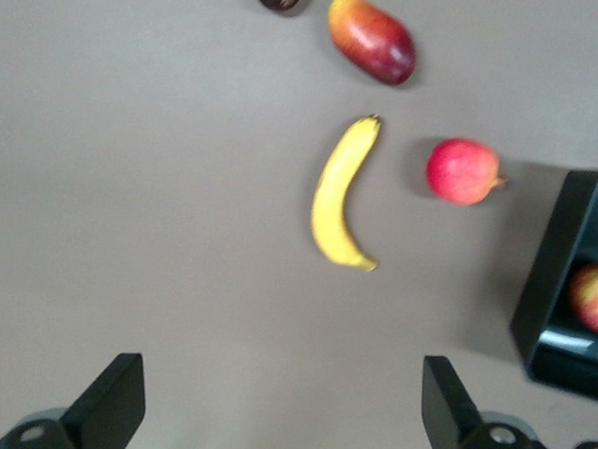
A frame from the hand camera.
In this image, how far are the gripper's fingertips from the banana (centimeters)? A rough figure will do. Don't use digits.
forty-two centimetres
